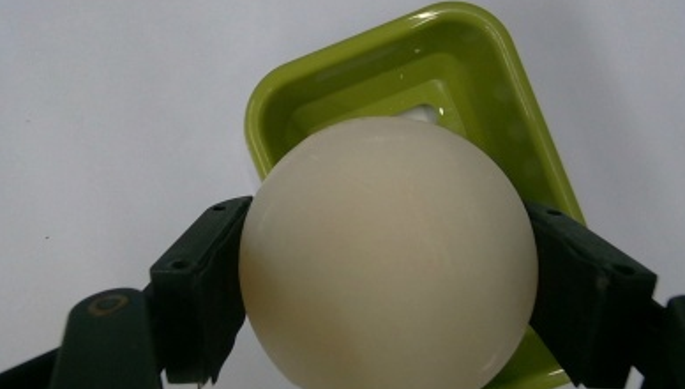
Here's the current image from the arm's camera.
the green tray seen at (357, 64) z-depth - 13.3 centimeters
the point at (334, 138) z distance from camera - 7.6 centimeters
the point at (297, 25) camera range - 15.9 centimeters
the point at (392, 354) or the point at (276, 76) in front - the point at (392, 354)
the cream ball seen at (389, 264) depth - 7.0 centimeters
